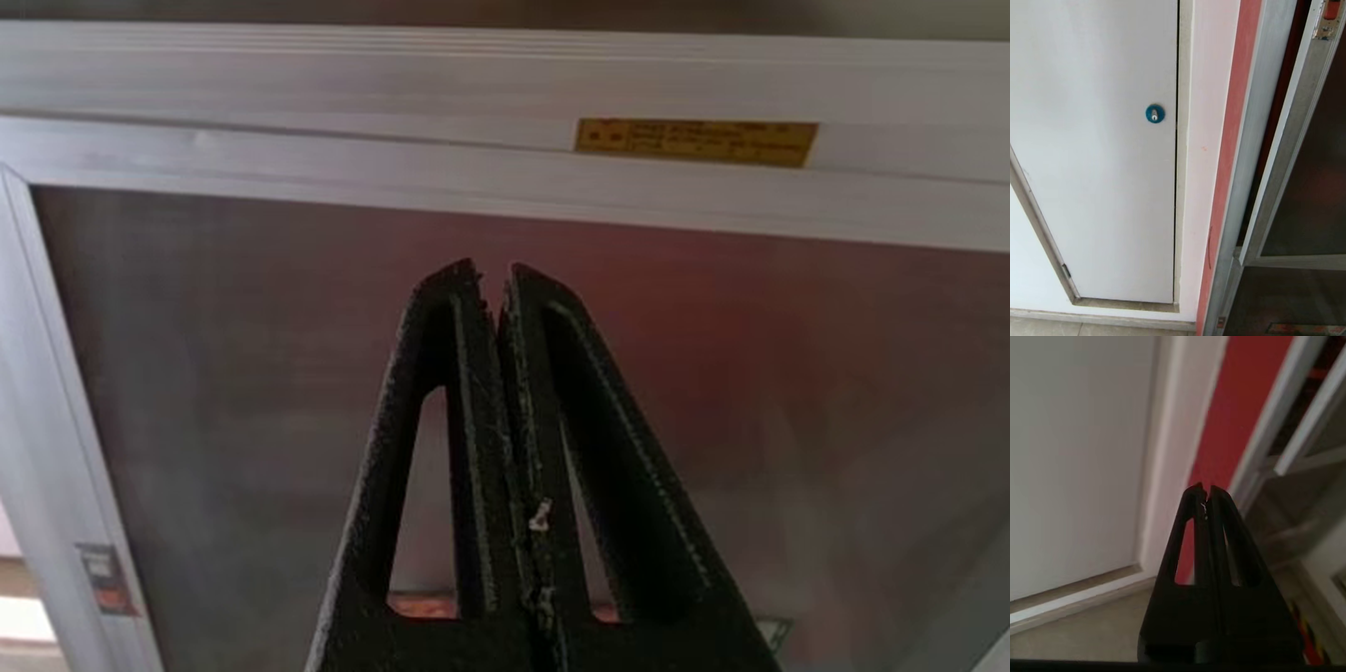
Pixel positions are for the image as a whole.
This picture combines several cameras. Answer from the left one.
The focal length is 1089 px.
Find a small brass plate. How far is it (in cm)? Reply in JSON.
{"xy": [696, 140], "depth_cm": 41.0}
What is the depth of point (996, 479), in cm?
54.8
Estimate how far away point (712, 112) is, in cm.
40.2
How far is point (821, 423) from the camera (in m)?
0.526
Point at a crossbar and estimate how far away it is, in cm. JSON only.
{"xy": [663, 83], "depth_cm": 39.4}
